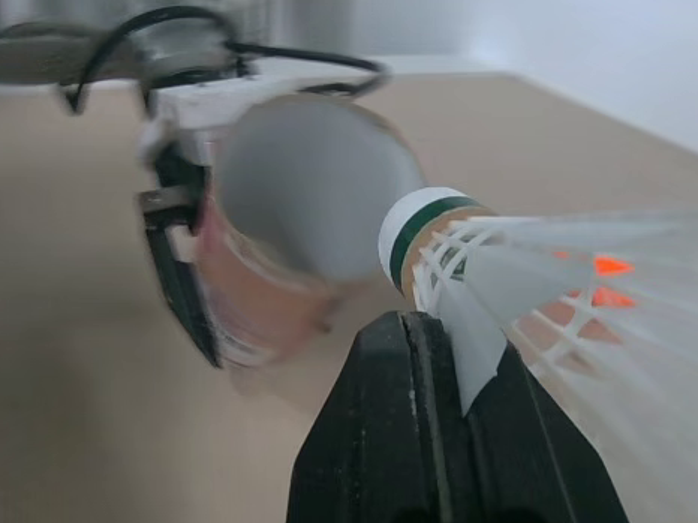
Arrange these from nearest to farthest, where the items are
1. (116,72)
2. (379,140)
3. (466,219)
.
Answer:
1. (466,219)
2. (379,140)
3. (116,72)

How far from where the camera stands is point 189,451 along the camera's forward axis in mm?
258

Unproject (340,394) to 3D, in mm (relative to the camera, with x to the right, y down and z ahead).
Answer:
(-1, 16, 69)

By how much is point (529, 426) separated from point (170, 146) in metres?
0.251

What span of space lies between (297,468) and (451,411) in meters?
0.018

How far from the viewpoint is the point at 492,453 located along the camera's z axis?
6.0 cm

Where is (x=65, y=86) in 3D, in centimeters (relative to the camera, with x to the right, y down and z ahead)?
(-15.1, -9.3, 31.8)

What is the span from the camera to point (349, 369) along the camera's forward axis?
0.073 meters

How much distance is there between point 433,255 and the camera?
0.102m

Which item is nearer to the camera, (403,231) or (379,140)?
(403,231)

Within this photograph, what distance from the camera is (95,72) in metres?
0.306

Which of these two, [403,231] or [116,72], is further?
[116,72]

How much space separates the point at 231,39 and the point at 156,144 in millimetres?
72

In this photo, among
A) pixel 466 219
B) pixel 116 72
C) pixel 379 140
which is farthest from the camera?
pixel 116 72

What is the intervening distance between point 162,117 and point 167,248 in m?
0.061

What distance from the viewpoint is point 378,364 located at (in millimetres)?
70

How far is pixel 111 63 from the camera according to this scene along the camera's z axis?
0.301m

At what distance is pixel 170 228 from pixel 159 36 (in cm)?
9.4

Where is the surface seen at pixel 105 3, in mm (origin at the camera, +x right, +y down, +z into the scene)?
(-120, -127, 294)

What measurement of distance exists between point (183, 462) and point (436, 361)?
214mm

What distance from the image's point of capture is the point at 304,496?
0.193ft

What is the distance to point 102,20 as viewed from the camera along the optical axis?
0.295m
